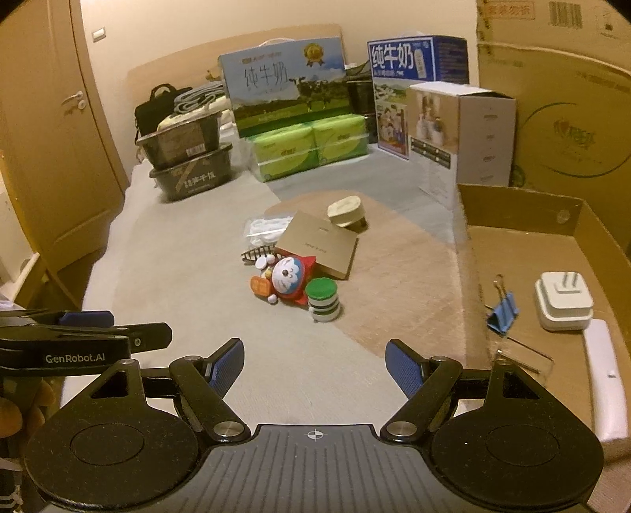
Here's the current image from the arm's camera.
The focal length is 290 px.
What's the camera's distance to the blue binder clip at [503, 310]? Answer: 23.5 cm.
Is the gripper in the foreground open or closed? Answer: The gripper is open.
How far is the round beige tin at [347, 209] from me, looking through this camera? Answer: 38.1 cm.
Please compute the straight-line distance between the blue binder clip at [503, 310] and the flat brown box at [322, 243]. Answer: 21.6 cm.
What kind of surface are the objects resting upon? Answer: The objects rest upon a table or similar flat surface covered with a pale cloth featuring grey and beige areas.
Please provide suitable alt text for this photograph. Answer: A robotic gripper faces a cloth-covered surface holding assorted small items, with cartons and storage bins behind them.
I want to know how far the round cat-face toy at [290, 276] is from the camera. Answer: 29.1 cm.
